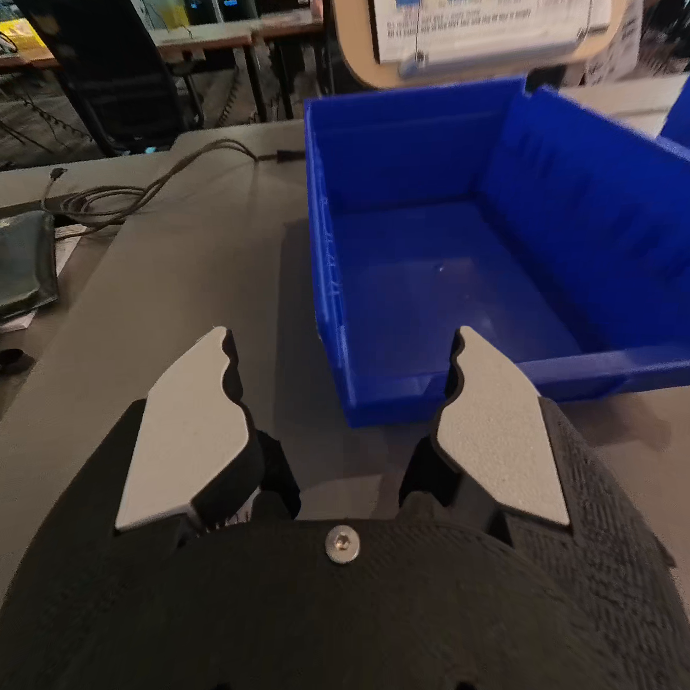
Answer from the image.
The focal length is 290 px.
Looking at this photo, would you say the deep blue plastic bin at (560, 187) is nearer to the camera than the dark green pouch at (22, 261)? Yes.
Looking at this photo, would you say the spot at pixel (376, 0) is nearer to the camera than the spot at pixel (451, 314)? No.
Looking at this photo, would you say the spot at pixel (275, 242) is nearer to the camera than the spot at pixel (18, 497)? No.
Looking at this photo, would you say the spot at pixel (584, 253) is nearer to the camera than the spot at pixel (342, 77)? Yes.
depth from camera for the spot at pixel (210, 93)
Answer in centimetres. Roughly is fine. About 346 centimeters.
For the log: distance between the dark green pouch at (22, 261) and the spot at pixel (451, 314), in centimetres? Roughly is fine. About 48 centimeters.
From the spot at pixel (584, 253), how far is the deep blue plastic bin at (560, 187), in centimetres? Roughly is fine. About 6 centimeters.
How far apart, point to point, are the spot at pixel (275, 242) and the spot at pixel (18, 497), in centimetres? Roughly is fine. About 27 centimeters.
